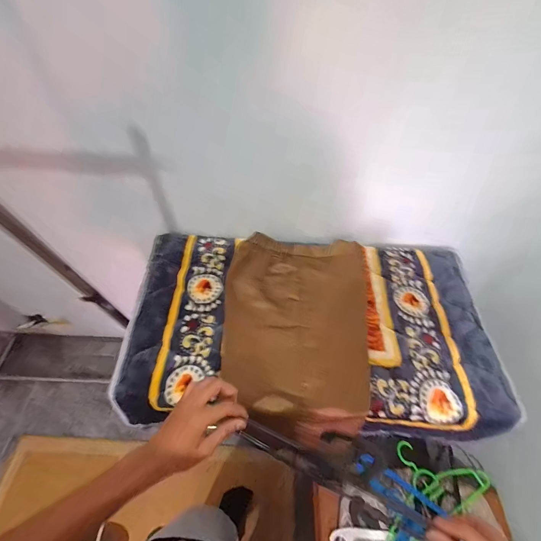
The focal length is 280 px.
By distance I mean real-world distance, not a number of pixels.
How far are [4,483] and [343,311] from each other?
4.681 ft

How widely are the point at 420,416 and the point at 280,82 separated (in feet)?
2.408

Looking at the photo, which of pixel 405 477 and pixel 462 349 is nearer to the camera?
pixel 462 349

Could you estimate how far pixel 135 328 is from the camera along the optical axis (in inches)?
22.72

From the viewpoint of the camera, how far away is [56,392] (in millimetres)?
1268

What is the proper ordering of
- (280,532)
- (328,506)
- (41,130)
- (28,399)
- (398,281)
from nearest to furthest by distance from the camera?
1. (41,130)
2. (398,281)
3. (328,506)
4. (280,532)
5. (28,399)

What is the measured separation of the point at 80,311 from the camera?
138.1 centimetres

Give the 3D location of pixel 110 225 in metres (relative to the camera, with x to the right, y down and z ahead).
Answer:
(-0.416, -0.117, 0.730)

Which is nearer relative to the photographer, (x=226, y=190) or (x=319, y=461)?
(x=226, y=190)

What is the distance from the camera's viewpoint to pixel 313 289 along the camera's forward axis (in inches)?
25.09

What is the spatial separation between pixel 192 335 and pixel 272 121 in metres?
0.505

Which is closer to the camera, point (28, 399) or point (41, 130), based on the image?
point (41, 130)

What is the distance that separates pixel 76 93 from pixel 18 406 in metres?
1.323

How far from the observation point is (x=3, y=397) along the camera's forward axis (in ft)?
3.913

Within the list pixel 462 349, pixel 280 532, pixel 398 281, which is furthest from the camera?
pixel 280 532

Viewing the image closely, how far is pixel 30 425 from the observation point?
3.865 feet

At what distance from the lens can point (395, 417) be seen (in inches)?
20.63

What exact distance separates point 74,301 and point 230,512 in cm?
114.2

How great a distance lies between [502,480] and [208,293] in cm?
98.7

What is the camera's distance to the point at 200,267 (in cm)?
68.3

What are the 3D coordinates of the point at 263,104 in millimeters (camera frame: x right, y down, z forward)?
(-16, -368, 625)

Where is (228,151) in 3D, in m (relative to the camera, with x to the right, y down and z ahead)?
(-0.093, -0.265, 0.627)

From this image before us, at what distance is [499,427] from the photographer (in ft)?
1.732
